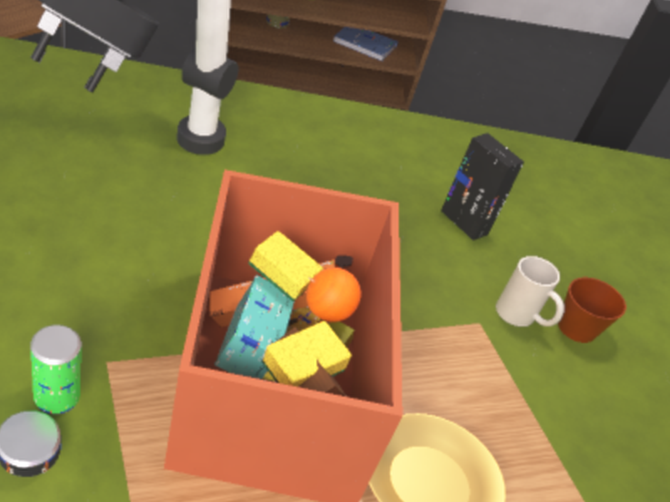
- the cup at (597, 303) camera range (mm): 1456
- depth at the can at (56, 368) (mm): 1018
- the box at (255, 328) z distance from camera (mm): 1079
